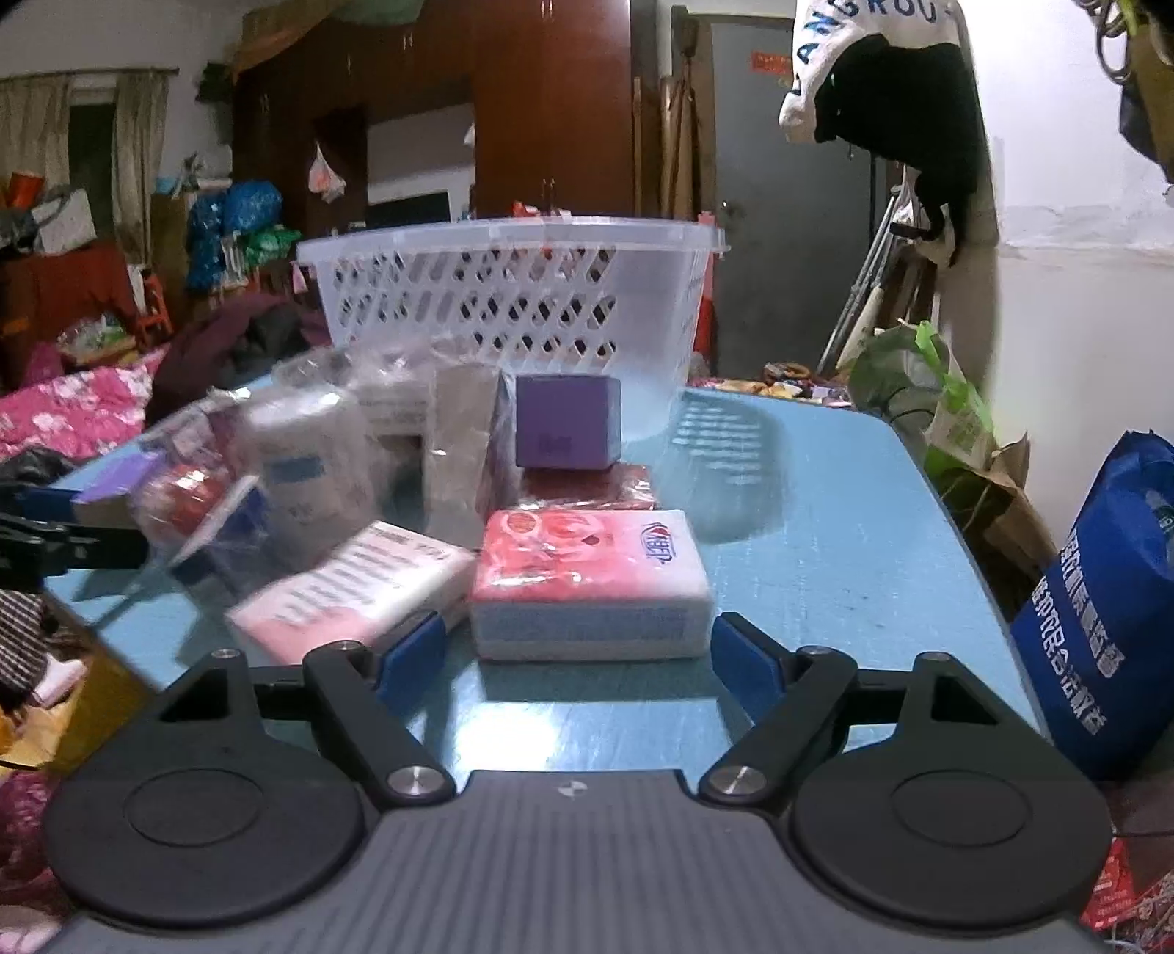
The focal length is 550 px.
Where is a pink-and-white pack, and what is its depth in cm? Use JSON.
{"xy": [569, 584], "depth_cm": 16.0}
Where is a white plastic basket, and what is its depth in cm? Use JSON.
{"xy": [572, 296], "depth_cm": 28.4}
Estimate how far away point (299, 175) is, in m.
2.563
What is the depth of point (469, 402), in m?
0.209
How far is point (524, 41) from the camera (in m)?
1.923
